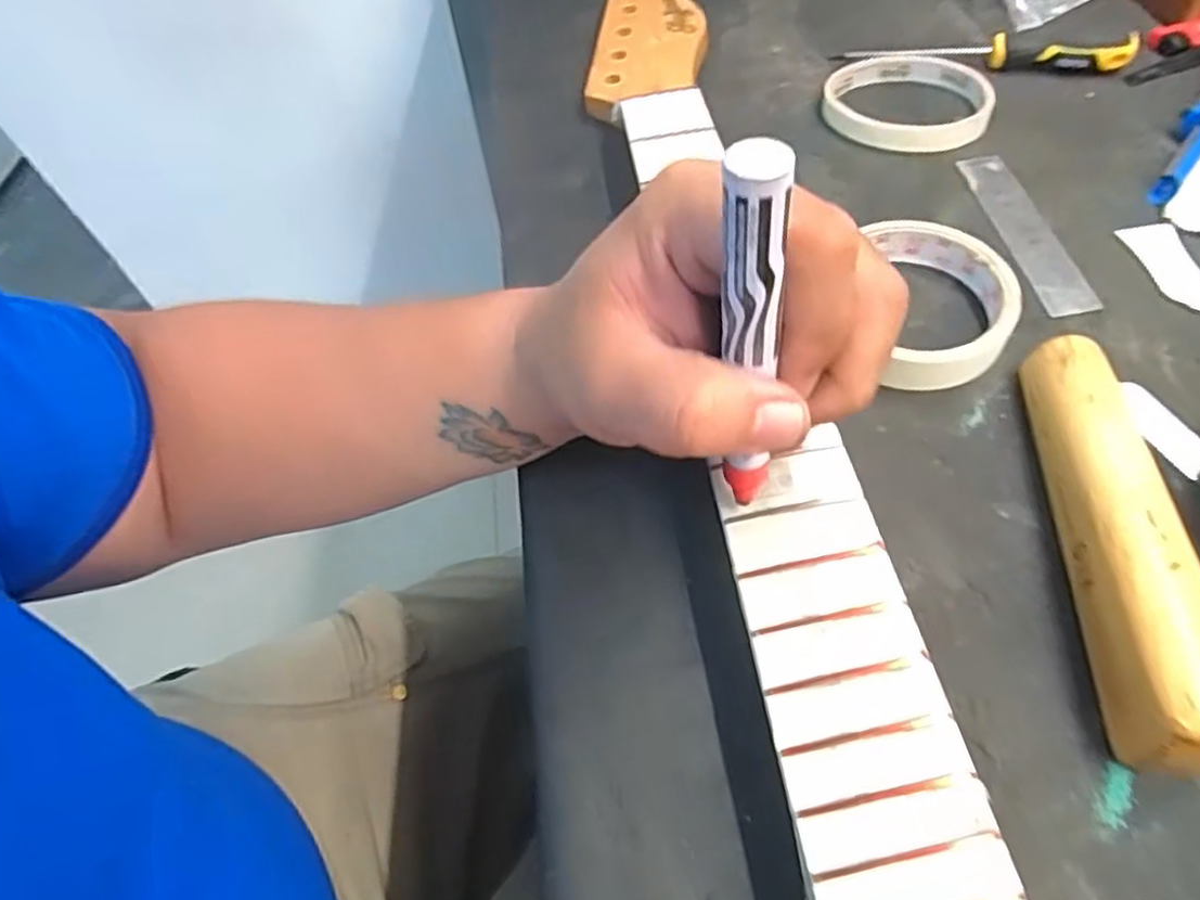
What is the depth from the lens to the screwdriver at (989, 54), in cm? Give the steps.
Opposite edges: (840, 54), (1139, 54)
Physical size across the view ≈ 18.0 cm
Size in the image = 1139 - 840 = 299 px
Focal length ≈ 720 px
Distance = focal length × physical size / size in the image = 720 × 18.0 / 299 = 43.3 cm
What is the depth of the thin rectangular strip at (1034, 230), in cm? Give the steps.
Opposite edges: (974, 158), (1079, 316)
Physical size across the view ≈ 9.6 cm
Size in the image = √((1079 - 974)² + (316 - 158)²) = 190 px
Distance = focal length × physical size / size in the image = 720 × 9.6 / 190 = 36.4 cm
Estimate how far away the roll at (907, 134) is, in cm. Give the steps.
Opposite edges: (820, 104), (995, 104)
Physical size across the view ≈ 10.1 cm
Size in the image = 995 - 820 = 175 px
Distance = focal length × physical size / size in the image = 720 × 10.1 / 175 = 41.6 cm
